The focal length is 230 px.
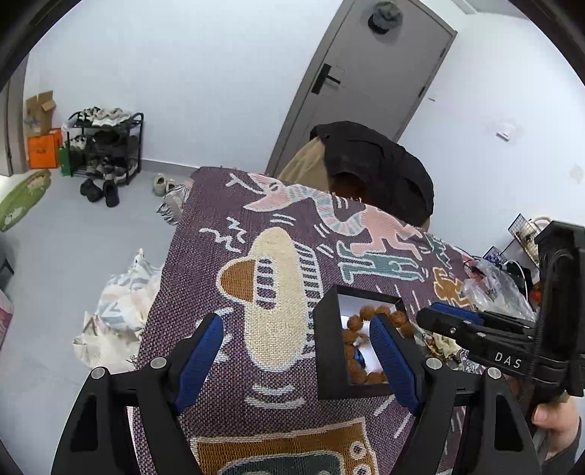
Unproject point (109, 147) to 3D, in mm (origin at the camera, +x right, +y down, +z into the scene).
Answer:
(-1264, -651, 1146)

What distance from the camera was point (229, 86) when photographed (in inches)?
49.82

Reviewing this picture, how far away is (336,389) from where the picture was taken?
0.177 m

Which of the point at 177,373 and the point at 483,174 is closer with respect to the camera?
the point at 177,373

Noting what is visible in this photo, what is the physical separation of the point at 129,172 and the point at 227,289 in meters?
1.649

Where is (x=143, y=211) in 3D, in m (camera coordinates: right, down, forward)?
(-0.945, -0.179, 1.254)

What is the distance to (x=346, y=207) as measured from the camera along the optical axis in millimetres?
493

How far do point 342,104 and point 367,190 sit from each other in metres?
1.109

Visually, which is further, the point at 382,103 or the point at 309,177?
the point at 382,103

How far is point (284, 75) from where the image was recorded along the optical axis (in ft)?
4.168

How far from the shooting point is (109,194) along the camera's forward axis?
1.151m

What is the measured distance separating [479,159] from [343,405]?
138.0cm

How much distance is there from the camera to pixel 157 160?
1.529 metres

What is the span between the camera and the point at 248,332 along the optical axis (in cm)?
22.9

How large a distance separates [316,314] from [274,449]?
16.3 cm

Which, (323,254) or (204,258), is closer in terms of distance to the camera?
(204,258)

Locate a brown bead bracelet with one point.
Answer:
[359,319]

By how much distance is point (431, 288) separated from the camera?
1.398ft

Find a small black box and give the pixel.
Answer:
(329, 346)

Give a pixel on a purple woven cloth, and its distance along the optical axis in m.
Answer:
[233,203], 0.384 m
